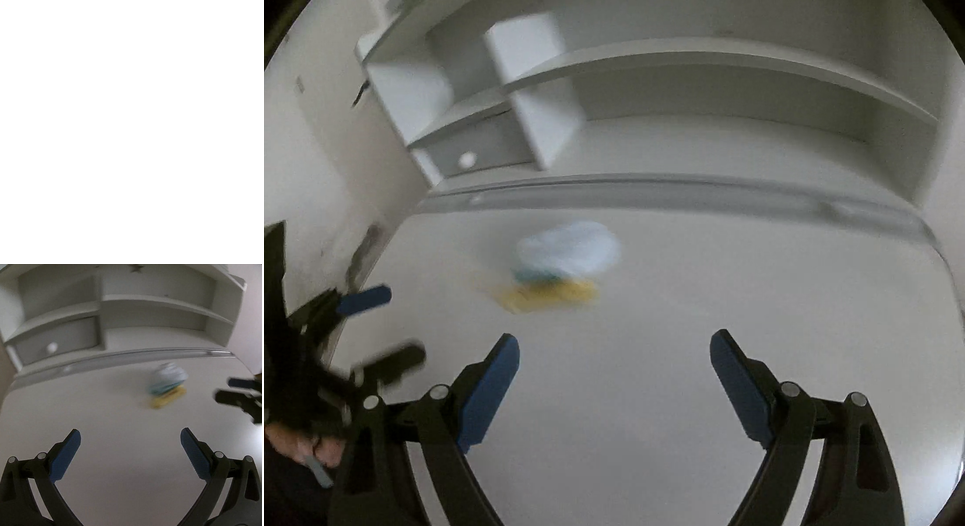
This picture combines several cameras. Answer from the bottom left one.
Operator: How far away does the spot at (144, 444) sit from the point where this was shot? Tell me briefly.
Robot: The distance from the camera to the spot at (144, 444) is 6.1 inches.
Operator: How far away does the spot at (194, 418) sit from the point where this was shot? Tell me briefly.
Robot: The distance from the camera to the spot at (194, 418) is 7.2 inches.
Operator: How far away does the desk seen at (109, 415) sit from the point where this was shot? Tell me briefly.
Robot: The distance from the camera to the desk seen at (109, 415) is 7.0 inches.
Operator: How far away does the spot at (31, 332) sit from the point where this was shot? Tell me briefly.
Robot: The distance from the camera to the spot at (31, 332) is 6.9 inches.
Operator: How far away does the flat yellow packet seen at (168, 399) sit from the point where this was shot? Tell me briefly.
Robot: The distance from the camera to the flat yellow packet seen at (168, 399) is 8.0 inches.
